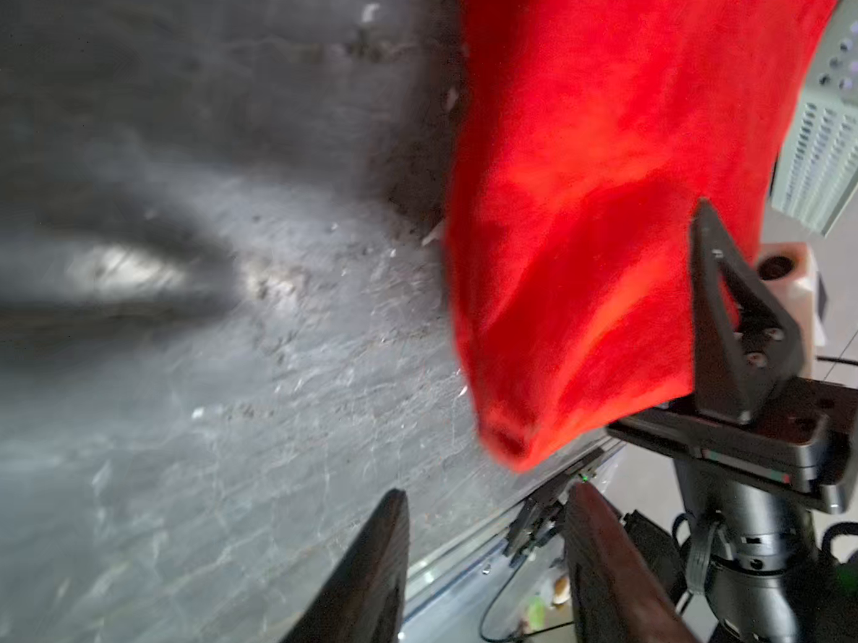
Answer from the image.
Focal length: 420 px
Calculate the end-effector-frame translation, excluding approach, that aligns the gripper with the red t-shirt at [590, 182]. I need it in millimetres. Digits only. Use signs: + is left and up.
(-30, 58)
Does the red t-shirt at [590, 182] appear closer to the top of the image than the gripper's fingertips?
yes
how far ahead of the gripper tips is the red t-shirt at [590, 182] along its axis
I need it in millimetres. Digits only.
53
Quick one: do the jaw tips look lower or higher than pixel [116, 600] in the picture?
higher
